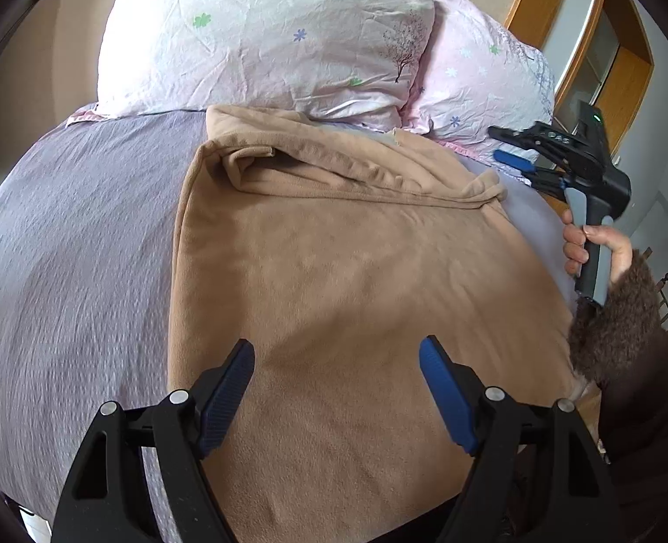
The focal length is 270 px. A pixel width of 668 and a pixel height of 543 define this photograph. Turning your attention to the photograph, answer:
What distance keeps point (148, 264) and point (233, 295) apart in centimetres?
6.3

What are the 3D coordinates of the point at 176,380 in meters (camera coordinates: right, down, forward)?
(-0.071, 0.049, 0.100)

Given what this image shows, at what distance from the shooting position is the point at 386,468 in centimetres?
10.6

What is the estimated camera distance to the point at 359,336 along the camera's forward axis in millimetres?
152

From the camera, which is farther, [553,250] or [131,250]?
[553,250]

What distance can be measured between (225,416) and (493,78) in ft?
2.07

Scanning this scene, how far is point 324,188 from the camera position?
228mm

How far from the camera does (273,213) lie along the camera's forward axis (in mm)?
197

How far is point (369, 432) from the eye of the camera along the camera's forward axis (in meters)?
0.12

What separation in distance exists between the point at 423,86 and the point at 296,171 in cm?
39.5

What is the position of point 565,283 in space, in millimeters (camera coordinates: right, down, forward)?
(363, 19, 307)

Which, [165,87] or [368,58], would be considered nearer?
[165,87]

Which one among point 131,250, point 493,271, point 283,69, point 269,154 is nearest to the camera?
point 131,250

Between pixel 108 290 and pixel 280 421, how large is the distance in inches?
4.94

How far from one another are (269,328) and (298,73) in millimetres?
340

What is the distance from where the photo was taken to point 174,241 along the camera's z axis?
150 mm

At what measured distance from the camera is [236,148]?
0.19 metres

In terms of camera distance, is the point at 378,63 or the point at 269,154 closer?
the point at 269,154

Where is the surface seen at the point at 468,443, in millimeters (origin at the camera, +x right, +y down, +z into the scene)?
(40, 51, 61)

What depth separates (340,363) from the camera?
13.8 cm

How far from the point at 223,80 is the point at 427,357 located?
377mm

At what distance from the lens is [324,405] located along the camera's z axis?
0.12m

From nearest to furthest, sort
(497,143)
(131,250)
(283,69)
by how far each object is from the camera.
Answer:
(131,250)
(283,69)
(497,143)
